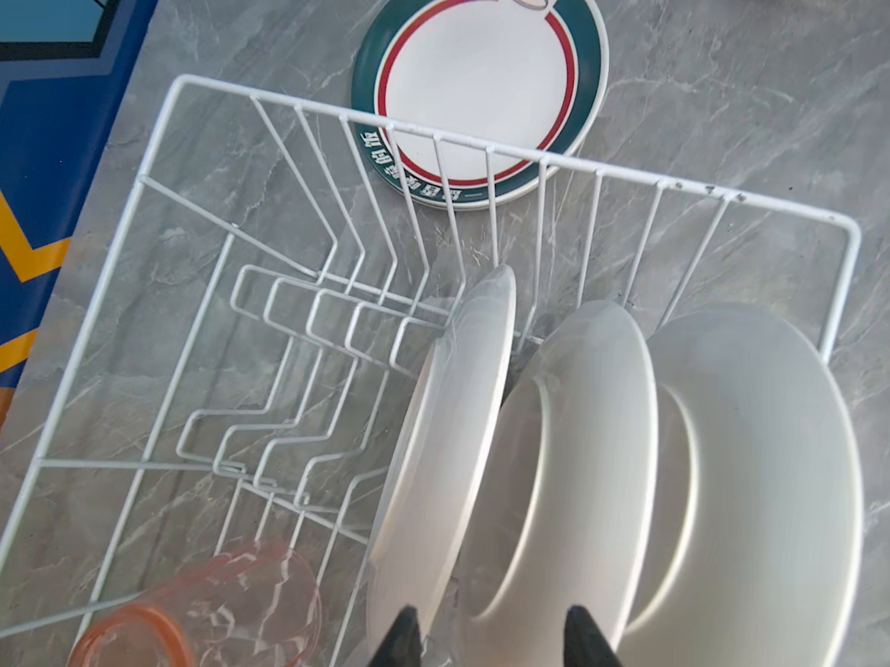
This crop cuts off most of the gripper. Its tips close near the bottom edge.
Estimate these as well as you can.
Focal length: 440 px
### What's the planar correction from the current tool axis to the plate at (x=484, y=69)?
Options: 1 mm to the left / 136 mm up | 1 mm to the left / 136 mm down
1 mm to the left / 136 mm up

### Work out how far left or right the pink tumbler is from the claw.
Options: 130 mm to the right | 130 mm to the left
130 mm to the left

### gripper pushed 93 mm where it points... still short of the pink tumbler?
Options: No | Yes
No

